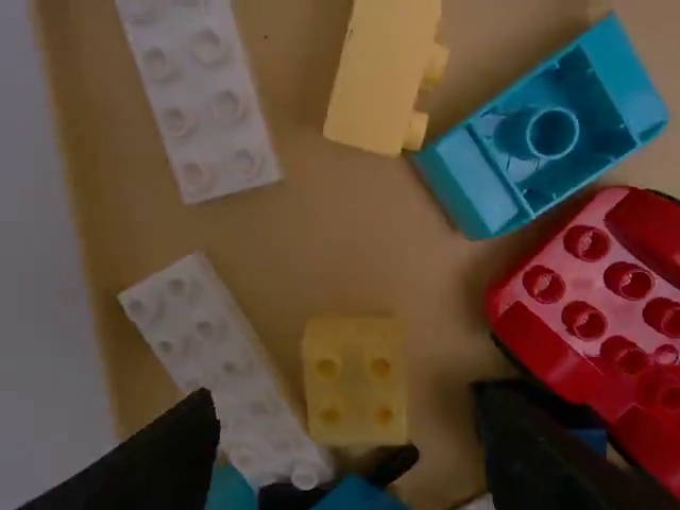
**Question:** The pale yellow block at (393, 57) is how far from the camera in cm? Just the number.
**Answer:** 9.5

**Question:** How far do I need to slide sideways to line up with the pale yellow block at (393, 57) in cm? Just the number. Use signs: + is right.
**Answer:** +1.0

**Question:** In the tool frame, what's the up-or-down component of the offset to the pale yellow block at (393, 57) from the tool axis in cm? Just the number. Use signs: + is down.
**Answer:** -7.2

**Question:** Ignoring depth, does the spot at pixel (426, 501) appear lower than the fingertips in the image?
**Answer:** yes

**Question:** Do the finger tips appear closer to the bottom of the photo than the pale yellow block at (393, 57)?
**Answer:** yes

